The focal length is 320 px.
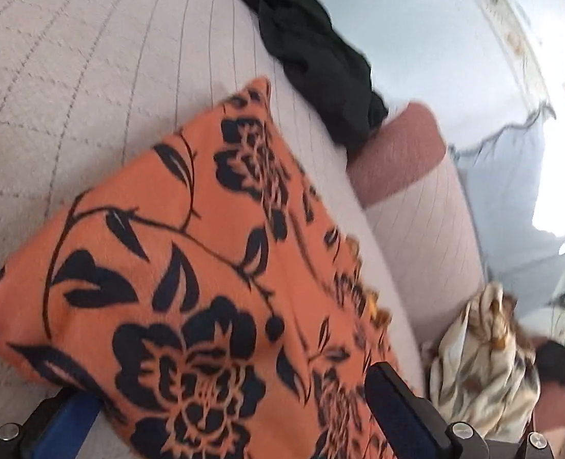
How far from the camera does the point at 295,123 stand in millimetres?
375

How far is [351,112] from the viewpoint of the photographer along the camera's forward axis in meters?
0.463

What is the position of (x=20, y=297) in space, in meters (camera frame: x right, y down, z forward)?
(-0.069, 0.016, 0.062)

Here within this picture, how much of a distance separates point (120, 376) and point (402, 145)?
0.608 metres

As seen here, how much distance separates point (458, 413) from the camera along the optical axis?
1.847 ft

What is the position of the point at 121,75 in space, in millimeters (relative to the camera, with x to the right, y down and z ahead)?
(-92, -98, 159)

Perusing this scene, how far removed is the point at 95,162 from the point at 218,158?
5.9 cm

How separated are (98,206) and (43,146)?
51 millimetres

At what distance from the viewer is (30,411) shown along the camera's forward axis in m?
0.065

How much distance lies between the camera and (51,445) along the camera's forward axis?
0.049 m

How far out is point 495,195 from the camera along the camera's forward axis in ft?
2.207

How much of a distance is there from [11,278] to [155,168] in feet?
0.232

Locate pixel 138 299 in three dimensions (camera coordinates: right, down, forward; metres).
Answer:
(-0.046, 0.022, 0.091)

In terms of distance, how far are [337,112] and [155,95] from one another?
334 millimetres

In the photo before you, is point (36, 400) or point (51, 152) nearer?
point (36, 400)

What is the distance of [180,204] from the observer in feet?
0.396

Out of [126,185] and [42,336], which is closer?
[42,336]

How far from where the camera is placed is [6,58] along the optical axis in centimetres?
9.2

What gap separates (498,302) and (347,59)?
0.618 meters

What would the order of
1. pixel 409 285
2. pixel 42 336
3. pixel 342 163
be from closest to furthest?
1. pixel 42 336
2. pixel 342 163
3. pixel 409 285

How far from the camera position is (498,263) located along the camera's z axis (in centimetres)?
73.3

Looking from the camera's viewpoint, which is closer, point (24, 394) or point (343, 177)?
point (24, 394)

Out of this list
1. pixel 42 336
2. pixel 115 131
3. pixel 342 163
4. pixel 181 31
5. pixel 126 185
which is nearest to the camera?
pixel 42 336
